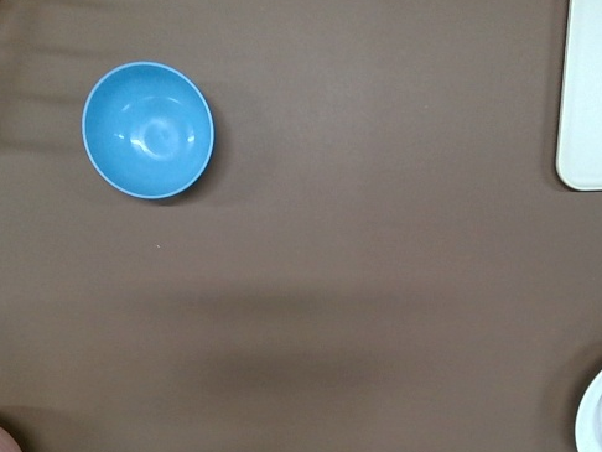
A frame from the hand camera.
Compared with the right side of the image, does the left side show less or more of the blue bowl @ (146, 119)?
more
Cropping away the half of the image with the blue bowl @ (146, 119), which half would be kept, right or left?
right
